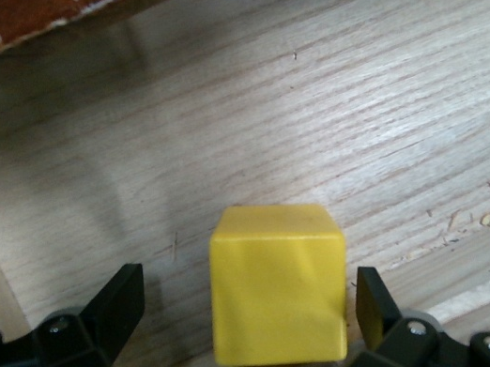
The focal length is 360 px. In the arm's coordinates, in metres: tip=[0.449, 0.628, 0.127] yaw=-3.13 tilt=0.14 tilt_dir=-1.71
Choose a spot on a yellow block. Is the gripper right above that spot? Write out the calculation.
Yellow block: at (278, 256)
Spot straight below the gripper: (253, 275)
Offset right in the picture: about 0.010 m
Offset up in the picture: about 0.018 m
Picture right, in the arm's axes = (cos(yaw), sin(yaw)) = (cos(-3.13), sin(-3.13)) = (-1.000, -0.012)
Picture up, in the arm's axes = (-sin(yaw), cos(yaw)) = (0.012, -1.000)
Move = offset right * picture right + offset up * picture up = 0.010 * (-1.000, -0.012) + 0.018 * (0.012, -1.000) = (-0.010, -0.018) m
Goal = tip + move = (0.449, 0.628) + (-0.010, -0.018) = (0.439, 0.610) m
Length of the move = sqrt((-0.010)^2 + (-0.018)^2) = 0.021 m
Lined up (within 0.02 m)? 0.021 >= 0.02, so no
